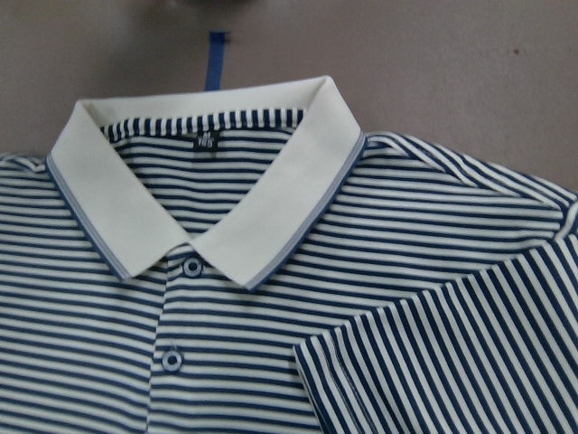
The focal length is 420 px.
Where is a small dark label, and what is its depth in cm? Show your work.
Position in the image: (205, 142)
Edges: (192, 141), (218, 141)
Span in pixels = 218 - 192 = 26 px
Real span ≈ 1.5 cm
Distance = focal length * real span / span in pixels = 420 * 1.5 / 26 = 24.2 cm
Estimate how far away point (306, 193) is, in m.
0.230
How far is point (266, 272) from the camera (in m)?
0.217
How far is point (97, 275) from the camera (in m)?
0.237
